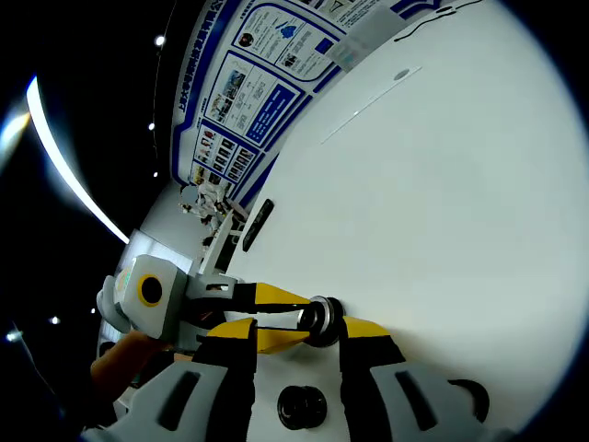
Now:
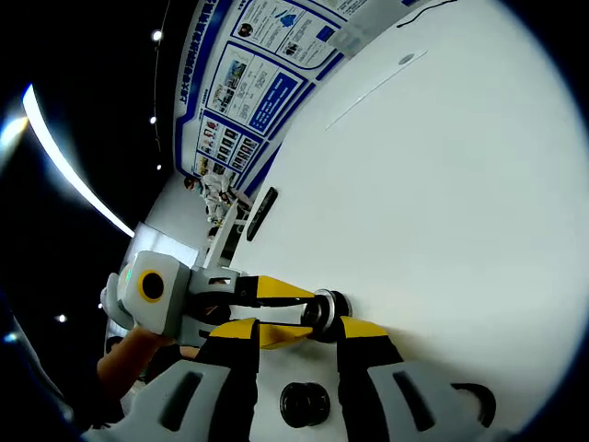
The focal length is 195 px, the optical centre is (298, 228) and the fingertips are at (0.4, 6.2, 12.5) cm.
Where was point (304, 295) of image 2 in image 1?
[300, 301]
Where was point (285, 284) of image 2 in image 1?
[282, 291]
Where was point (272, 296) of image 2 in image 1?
[270, 302]
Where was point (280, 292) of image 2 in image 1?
[277, 298]
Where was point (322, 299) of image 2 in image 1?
[318, 306]
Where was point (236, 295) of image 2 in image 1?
[234, 300]
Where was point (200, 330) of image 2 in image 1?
[197, 335]
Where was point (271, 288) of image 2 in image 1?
[268, 294]
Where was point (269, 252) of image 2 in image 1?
[265, 260]
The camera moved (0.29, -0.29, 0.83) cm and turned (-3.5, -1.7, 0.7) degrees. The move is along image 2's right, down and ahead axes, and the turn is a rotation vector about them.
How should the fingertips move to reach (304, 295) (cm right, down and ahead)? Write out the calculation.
Same point in image 1: (300, 301)
Lens distortion: small
Corrected for the turn = (300, 301) rotated by (3.5, 1.7, -0.7) degrees = (306, 288)
Parallax in y = 288 - 295 = -7 px, too small to triangulate
Depth by eye ~ 14.5 cm
Right of the camera ~ 0.5 cm
Down from the camera ~ 5.2 cm
Offset = (right, down, depth) - fingertips = (0.5, 5.2, 14.5) - (0.4, 6.2, 12.5) = (0.1, -1.0, 2.0) cm
Between the fingers? no
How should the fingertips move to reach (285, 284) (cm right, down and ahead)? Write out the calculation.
Same point in image 1: (282, 291)
Lens distortion: small
Corrected for the turn = (282, 291) rotated by (3.5, 1.7, -0.7) degrees = (289, 278)
Parallax in y = 278 - 284 = -6 px, too small to triangulate
Depth by eye ~ 15.3 cm
Right of the camera ~ -1.0 cm
Down from the camera ~ 4.6 cm
Offset = (right, down, depth) - fingertips = (-1.0, 4.6, 15.3) - (0.4, 6.2, 12.5) = (-1.4, -1.6, 2.8) cm
Between the fingers? no
